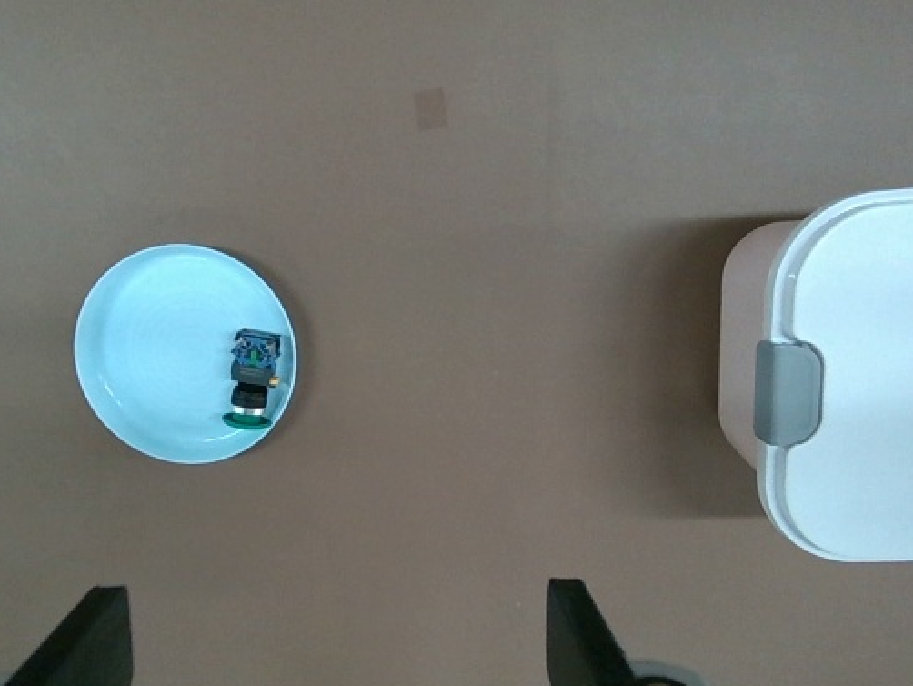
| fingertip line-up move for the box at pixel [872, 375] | 304 mm to the right, 10 mm up |
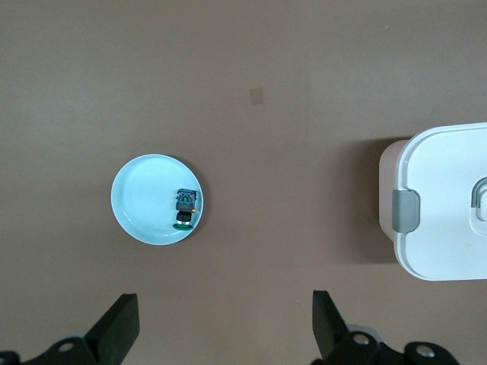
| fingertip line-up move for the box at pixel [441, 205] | 297 mm to the right, 10 mm up |
